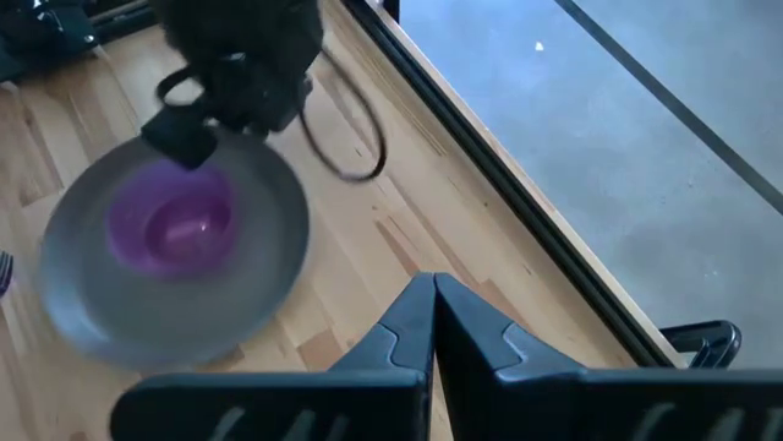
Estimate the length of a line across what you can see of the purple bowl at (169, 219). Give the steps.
Actual size ~ 12.6 cm
Edge pixels: (107, 218), (234, 218)
Apparent size = 234 - 107 = 127 px
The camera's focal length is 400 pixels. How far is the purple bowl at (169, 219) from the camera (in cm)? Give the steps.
Distance from the camera = focal length * actual size / apparent size = 400 * 12.6 / 127 = 39.7 cm
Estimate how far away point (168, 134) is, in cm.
33.7
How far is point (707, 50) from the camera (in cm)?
172.1
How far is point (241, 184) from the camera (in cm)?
43.9
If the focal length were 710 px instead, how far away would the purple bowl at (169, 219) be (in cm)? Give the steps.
Distance from the camera = focal length * actual size / apparent size = 710 * 12.6 / 127 = 70.4 cm
